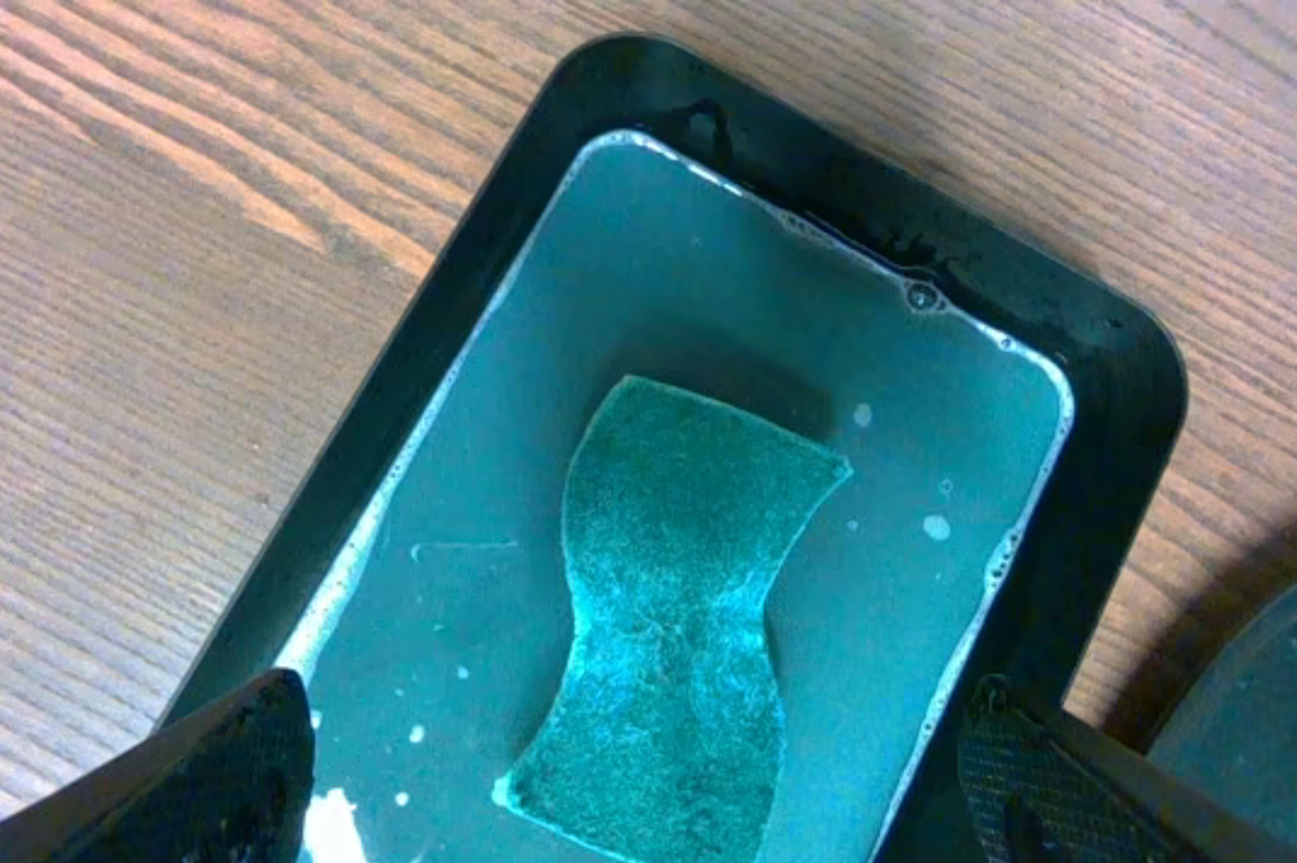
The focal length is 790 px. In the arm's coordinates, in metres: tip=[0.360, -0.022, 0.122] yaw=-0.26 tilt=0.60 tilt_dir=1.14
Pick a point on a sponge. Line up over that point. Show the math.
Sponge: at (682, 604)
Spot straight below the gripper: (587, 626)
Error right in the image ≈ 0.023 m
Error up in the image ≈ 0.006 m
Image right, in the arm's axes = (cos(yaw), sin(yaw)) = (cos(-0.26), sin(-0.26)) = (0.966, -0.257)
Image up, in the arm's axes = (-sin(yaw), cos(yaw)) = (0.257, 0.966)
Move = error right × image right + error up × image up = 0.023 × (0.966, -0.257) + 0.006 × (0.257, 0.966) = (0.024, 0.000) m
Target = tip + move = (0.360, -0.022) + (0.024, 0.000) = (0.384, -0.022) m
Length of the move = √(0.024² + 0.000²) = 0.024 m
Lined up before moving (within 0.02 m)? 0.024 ≥ 0.02, so no
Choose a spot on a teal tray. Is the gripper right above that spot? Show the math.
Teal tray: at (464, 461)
Spot straight below the gripper: (587, 626)
Error right in the image ≈ -0.034 m
Error up in the image ≈ 0.044 m
Image right, in the arm's axes = (cos(yaw), sin(yaw)) = (cos(-0.26), sin(-0.26)) = (0.966, -0.257)
Image up, in the arm's axes = (-sin(yaw), cos(yaw)) = (0.257, 0.966)
Move = error right × image right + error up × image up = -0.034 × (0.966, -0.257) + 0.044 × (0.257, 0.966) = (-0.022, 0.051) m
Target = tip + move = (0.360, -0.022) + (-0.022, 0.051) = (0.338, 0.029) m
Length of the move = √((-0.022)² + 0.051²) = 0.056 m
Lined up (within 0.02 m)? 0.056 ≥ 0.02, so no
